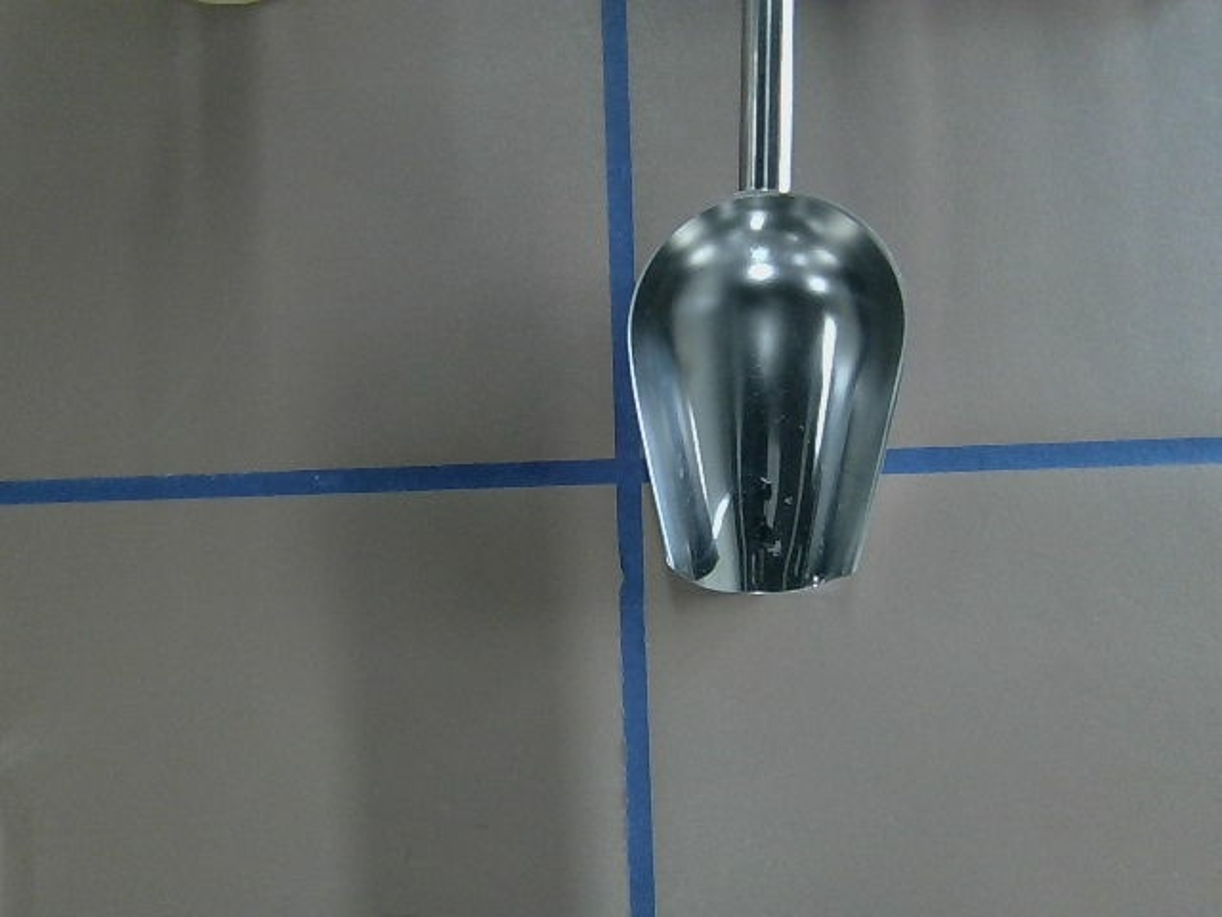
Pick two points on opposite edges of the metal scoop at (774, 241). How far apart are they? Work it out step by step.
Physical span ≈ 19.4 cm
Endpoints: (742, 591), (792, 47)
Span in pixels = √((792 - 742)² + (591 - 47)²) = 546 px
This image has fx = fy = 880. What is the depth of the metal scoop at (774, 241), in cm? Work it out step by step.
Depth = focal length × physical span / span in pixels = 880 × 19.4 / 546 = 31.3 cm
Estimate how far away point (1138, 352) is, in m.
0.34
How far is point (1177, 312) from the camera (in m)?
0.34
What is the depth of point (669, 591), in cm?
34.9
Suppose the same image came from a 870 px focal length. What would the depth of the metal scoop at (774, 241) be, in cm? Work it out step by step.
Depth = focal length × physical span / span in pixels = 870 × 19.4 / 546 = 30.9 cm
